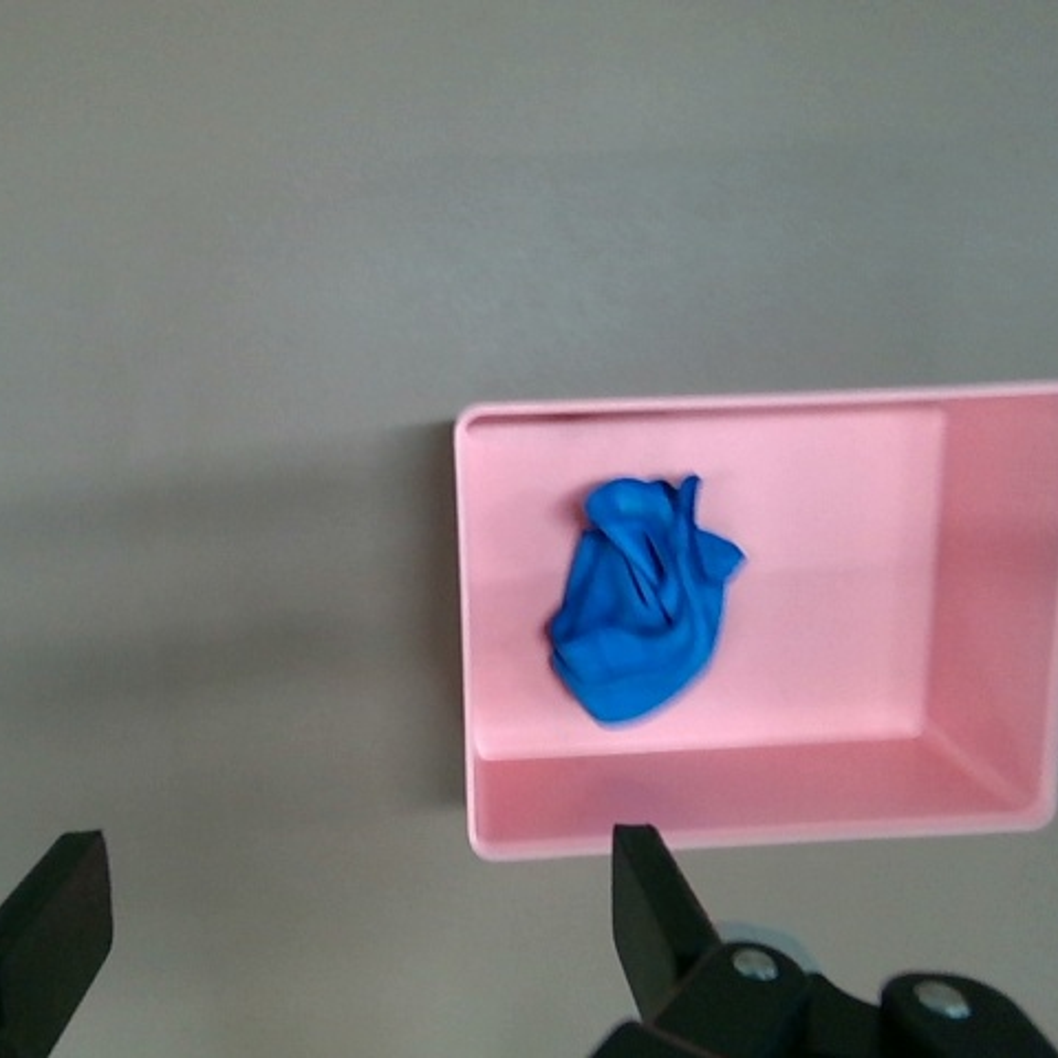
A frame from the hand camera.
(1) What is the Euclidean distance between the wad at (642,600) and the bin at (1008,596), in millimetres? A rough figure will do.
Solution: 209
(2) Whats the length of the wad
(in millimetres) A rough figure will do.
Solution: 151
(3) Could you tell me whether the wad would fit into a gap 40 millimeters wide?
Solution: no
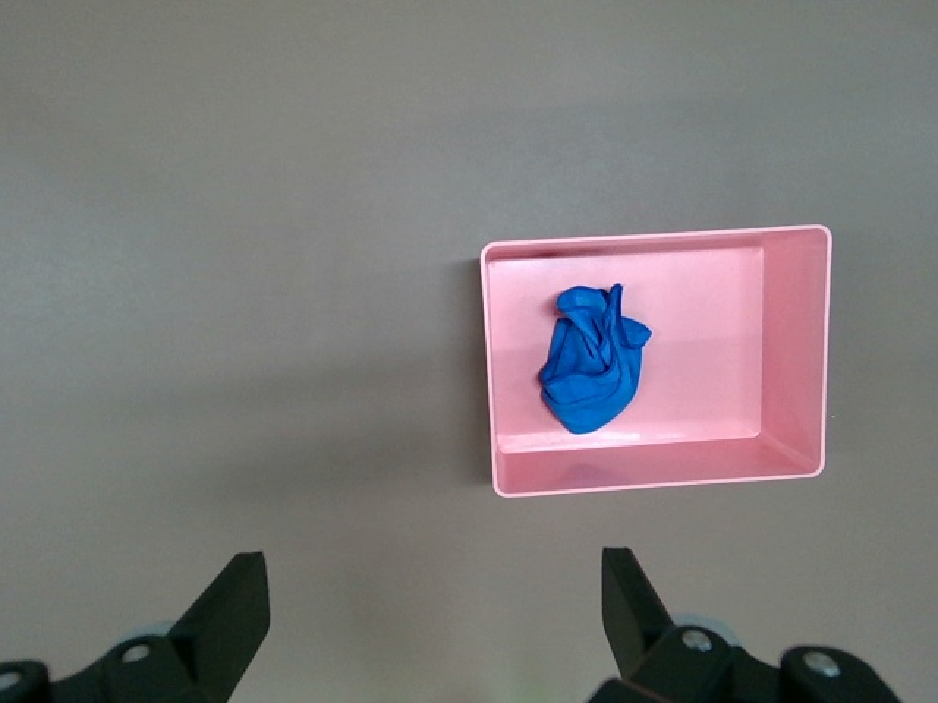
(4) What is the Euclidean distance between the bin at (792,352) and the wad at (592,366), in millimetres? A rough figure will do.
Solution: 207
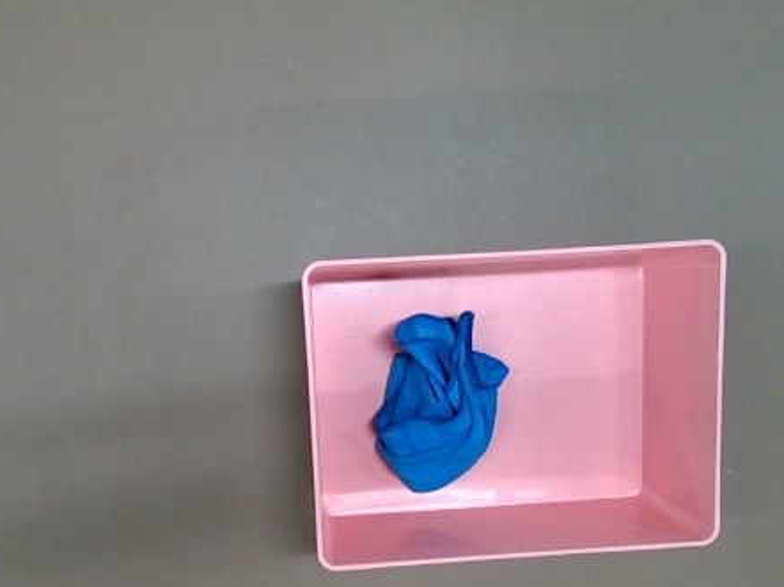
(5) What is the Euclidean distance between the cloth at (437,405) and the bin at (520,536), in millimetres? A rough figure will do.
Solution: 131
